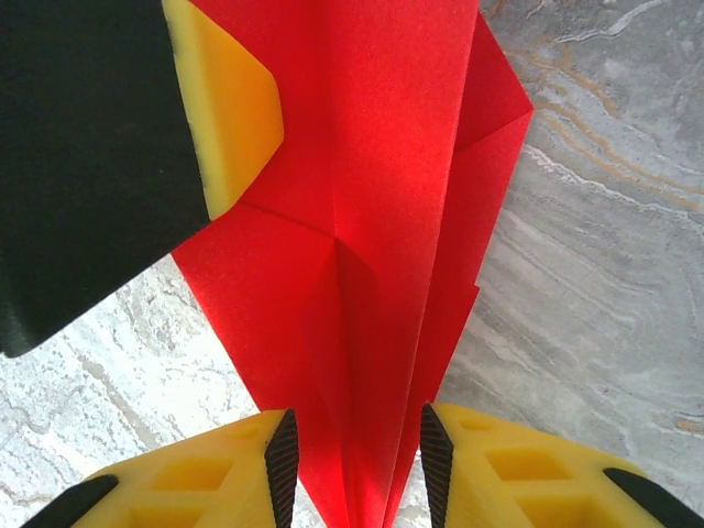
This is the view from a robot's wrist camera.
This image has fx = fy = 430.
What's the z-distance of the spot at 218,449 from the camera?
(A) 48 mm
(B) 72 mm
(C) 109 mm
(B) 72 mm
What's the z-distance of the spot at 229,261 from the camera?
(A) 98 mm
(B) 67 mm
(A) 98 mm
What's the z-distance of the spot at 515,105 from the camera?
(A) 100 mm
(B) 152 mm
(A) 100 mm
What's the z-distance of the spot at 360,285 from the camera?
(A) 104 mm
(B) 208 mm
(A) 104 mm
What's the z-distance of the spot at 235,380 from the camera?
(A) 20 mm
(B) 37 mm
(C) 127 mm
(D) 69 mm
(C) 127 mm
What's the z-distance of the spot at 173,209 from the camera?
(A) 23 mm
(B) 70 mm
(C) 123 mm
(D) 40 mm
(B) 70 mm
